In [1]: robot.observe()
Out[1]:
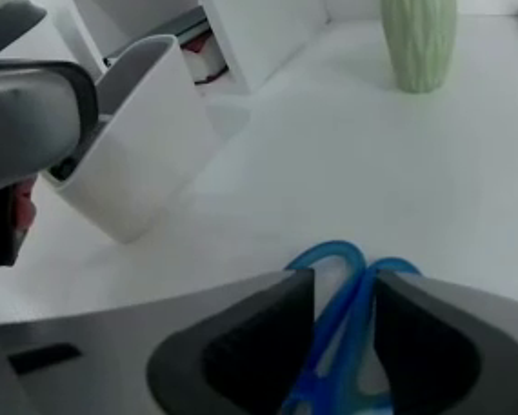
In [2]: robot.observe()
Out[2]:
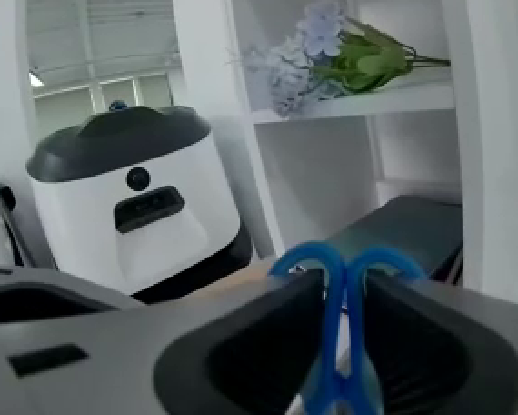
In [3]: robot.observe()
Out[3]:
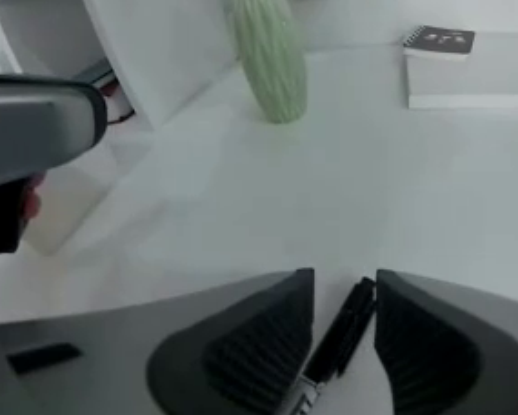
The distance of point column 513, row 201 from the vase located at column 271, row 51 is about 20.6 cm.
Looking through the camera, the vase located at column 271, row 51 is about 19.7 cm away.
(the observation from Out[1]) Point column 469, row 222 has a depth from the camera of 11.1 cm.
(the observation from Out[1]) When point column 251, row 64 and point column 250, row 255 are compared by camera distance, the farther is point column 251, row 64.
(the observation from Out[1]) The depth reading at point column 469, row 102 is 15.1 cm.
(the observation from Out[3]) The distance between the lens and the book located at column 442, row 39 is 24.1 cm.
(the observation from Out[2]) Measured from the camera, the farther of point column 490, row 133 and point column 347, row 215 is point column 347, row 215.
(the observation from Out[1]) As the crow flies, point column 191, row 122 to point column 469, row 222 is 19.3 cm.
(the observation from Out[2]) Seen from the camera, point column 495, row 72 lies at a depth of 12.5 cm.
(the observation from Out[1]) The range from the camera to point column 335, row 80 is 23.4 cm.
